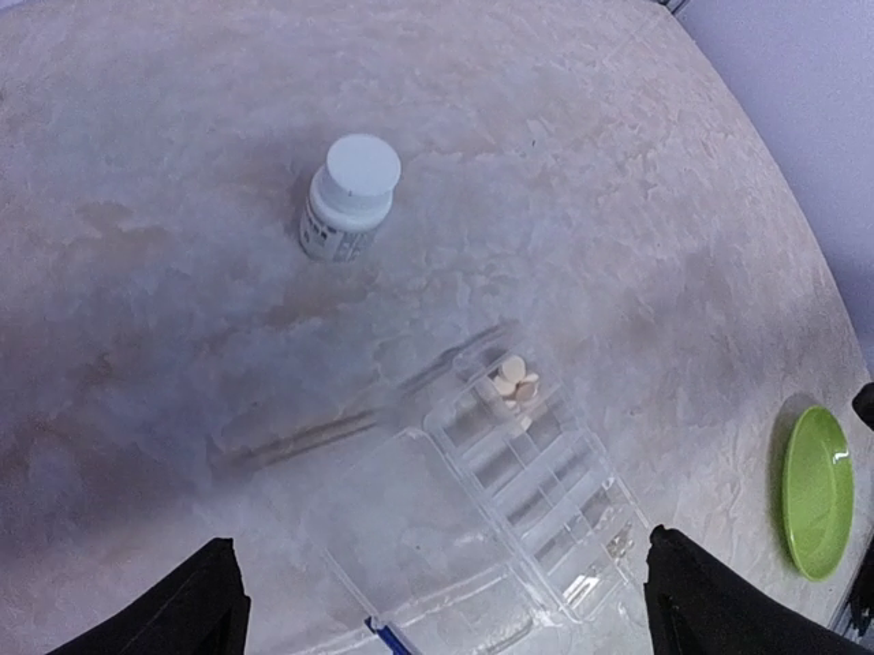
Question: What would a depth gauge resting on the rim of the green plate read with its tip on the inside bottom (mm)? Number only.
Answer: 11

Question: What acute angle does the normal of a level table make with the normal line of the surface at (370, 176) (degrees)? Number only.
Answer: 2

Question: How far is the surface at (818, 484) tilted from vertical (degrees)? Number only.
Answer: 89

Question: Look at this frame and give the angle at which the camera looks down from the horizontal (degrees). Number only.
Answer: 62

